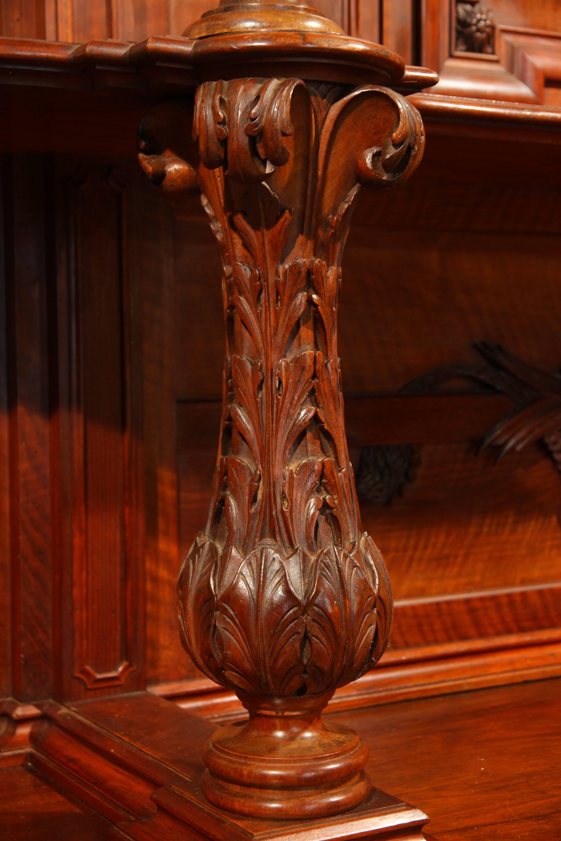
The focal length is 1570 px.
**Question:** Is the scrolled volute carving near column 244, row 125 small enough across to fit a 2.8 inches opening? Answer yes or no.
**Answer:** yes

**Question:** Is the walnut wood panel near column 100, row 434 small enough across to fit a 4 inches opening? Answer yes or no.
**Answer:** yes

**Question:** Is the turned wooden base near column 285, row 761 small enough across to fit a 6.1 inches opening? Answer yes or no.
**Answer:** yes

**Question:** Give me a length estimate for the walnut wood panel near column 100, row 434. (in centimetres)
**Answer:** approximately 33.1 centimetres

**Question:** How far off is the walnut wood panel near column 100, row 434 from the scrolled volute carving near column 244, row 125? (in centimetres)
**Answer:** approximately 31.9 centimetres

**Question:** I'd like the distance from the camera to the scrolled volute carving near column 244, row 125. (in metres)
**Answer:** approximately 0.715 metres

